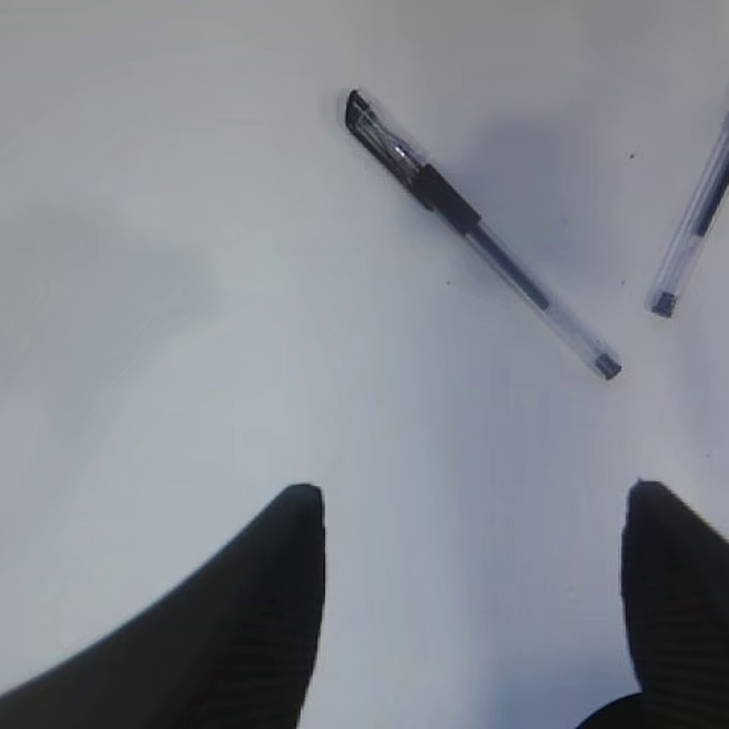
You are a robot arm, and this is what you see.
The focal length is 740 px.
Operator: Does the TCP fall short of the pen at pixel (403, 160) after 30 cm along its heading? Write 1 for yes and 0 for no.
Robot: 0
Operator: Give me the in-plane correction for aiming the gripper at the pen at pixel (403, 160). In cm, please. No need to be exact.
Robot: You'd go 3 cm left and 3 cm up.
